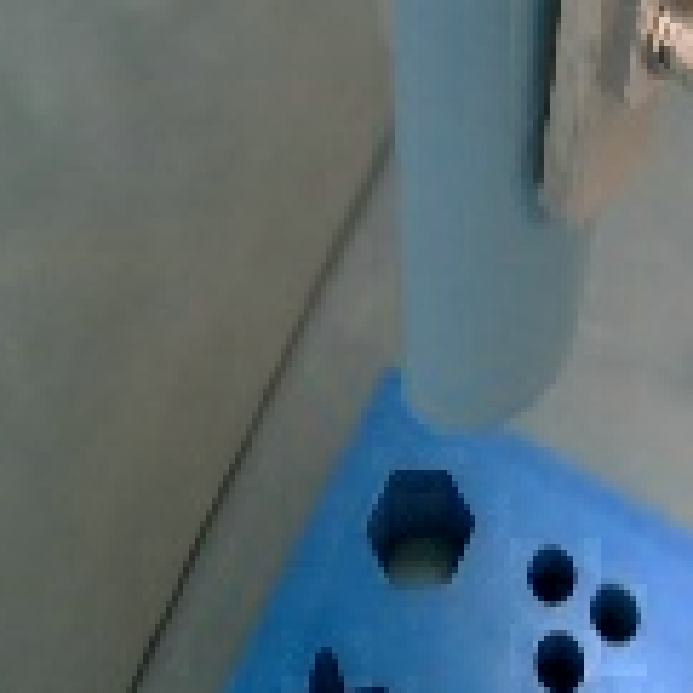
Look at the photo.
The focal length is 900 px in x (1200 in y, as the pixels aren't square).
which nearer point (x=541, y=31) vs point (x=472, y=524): Point (x=541, y=31).
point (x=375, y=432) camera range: 386 mm.
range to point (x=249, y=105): 463 mm.
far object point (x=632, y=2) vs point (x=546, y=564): Point (x=546, y=564).
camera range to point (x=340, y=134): 500 mm.
